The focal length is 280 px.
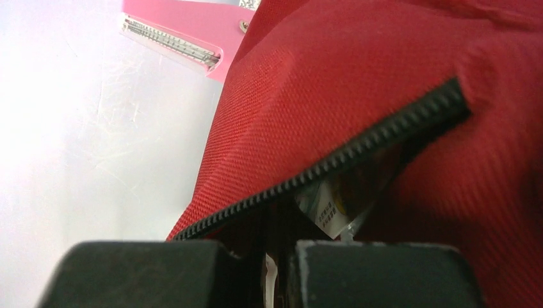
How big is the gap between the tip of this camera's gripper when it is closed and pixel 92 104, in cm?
55.0

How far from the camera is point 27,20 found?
0.46m

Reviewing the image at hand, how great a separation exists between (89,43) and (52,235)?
405 mm

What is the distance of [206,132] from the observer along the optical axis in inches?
26.70

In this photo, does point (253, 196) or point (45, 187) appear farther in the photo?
point (45, 187)

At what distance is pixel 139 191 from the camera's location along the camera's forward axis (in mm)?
644

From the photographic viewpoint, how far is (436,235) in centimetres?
7.3

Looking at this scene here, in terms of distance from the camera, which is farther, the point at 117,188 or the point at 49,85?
the point at 117,188

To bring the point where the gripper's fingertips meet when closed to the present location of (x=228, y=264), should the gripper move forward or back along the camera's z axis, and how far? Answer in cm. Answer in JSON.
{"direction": "back", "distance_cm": 11.1}

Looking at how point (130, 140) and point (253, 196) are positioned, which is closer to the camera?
point (253, 196)

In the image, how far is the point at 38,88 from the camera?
497 millimetres

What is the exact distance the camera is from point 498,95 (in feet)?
0.19

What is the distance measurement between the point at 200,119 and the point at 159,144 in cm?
10.8

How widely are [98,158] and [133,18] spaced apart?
34.6 cm

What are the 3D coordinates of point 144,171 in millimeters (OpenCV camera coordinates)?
(-299, 32, 634)

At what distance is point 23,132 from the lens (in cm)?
50.6

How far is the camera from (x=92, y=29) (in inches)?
20.03

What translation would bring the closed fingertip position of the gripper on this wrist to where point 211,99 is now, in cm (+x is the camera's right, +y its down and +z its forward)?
(-14.8, -15.6, 50.9)

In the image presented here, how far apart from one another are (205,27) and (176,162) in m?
0.36

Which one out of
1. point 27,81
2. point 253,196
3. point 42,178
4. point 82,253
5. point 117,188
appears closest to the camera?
point 82,253

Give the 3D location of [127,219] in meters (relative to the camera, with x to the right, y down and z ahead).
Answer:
(-0.347, 0.147, 0.650)

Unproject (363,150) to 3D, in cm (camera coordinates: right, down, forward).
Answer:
(1.9, -0.1, 6.0)

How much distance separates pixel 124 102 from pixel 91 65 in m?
0.09

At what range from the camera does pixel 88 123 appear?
0.55 metres

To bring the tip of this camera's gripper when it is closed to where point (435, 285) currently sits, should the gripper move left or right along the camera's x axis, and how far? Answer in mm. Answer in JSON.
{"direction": "right", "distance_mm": 19}

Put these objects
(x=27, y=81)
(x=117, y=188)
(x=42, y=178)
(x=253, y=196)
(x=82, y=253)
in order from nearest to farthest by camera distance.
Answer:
1. (x=82, y=253)
2. (x=253, y=196)
3. (x=27, y=81)
4. (x=42, y=178)
5. (x=117, y=188)

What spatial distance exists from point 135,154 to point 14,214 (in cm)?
24.5
